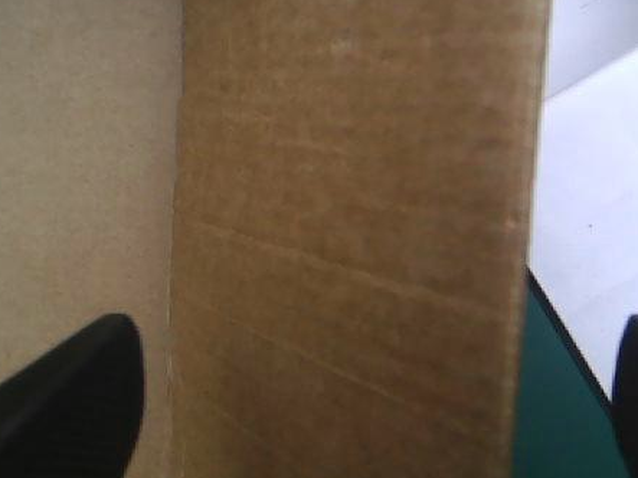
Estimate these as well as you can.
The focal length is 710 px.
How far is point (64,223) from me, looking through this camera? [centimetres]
21.1 centimetres from the camera.
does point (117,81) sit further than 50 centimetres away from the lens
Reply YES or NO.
NO.
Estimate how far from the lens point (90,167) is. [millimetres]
Point (90,167) sits about 207 millimetres away.
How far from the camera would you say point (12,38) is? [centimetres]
20.3 centimetres.
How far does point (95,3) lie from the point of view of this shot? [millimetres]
It's roughly 200 millimetres from the lens.
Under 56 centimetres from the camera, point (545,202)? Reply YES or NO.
YES.
